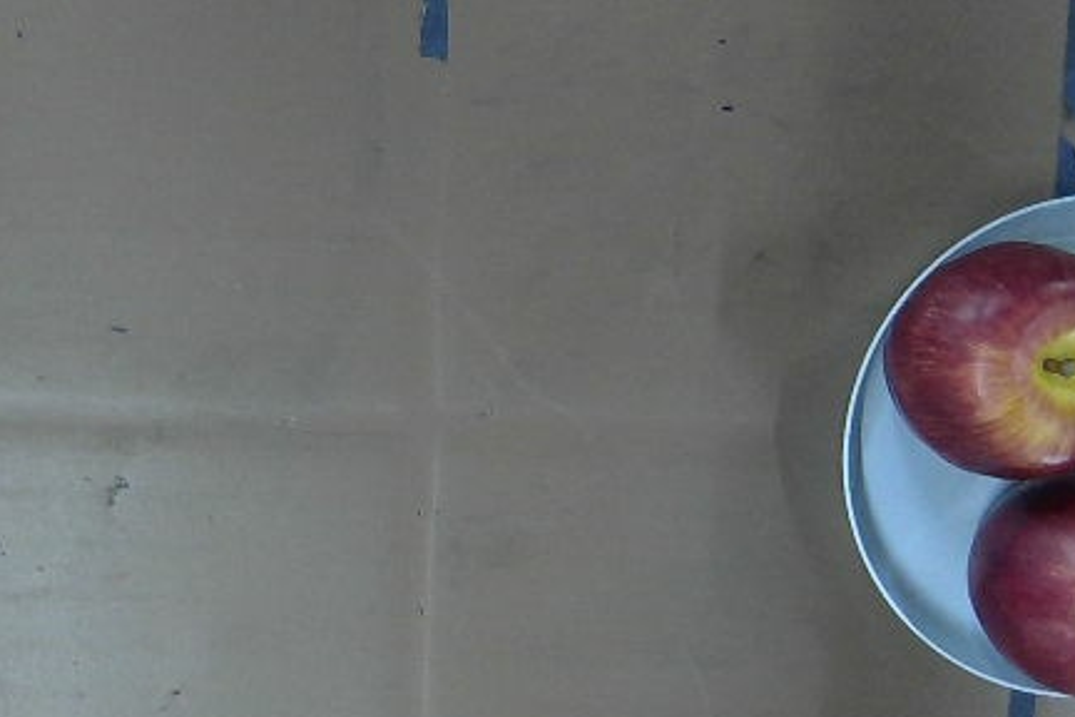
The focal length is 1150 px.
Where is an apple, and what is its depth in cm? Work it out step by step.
Pixel: (1019, 354)
Edge pixels: (981, 471), (1055, 249)
Span in pixels = sqrt((1055 - 981)^2 + (471 - 249)^2) = 234 px
True span: about 7.5 cm
Distance = focal length * true span / span in pixels = 1150 * 7.5 / 234 = 36.9 cm
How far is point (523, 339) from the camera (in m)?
0.429
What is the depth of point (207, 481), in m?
0.436
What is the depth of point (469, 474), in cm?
43.5
